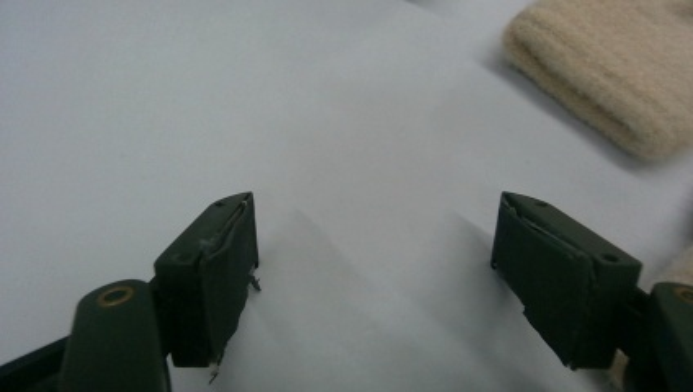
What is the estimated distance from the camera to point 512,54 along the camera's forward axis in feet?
0.457

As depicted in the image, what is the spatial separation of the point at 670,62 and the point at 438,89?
76 mm

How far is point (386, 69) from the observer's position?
0.481ft

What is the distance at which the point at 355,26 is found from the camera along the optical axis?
0.160m

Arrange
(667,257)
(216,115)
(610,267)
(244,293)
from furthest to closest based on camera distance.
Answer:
(216,115) → (667,257) → (244,293) → (610,267)

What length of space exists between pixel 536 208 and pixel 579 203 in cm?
4.8

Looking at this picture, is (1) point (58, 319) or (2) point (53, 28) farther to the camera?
(2) point (53, 28)

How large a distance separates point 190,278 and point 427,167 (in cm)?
8.6

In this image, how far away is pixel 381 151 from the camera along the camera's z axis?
0.414 feet

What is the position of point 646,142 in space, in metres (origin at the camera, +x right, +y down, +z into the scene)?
(0.097, -0.017, 0.114)

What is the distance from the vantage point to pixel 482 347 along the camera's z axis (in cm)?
9.5

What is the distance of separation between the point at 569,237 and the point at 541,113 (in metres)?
0.083

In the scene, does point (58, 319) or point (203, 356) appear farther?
point (58, 319)

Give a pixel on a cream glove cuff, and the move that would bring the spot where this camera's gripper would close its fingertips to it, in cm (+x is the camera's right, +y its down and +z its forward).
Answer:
[610, 69], offset (8.1, -4.9, 0.7)

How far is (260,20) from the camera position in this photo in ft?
0.533

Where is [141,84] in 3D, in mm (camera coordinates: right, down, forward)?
(-83, -45, 143)

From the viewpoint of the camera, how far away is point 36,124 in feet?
0.435

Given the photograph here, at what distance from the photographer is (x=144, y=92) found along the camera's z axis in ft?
0.461
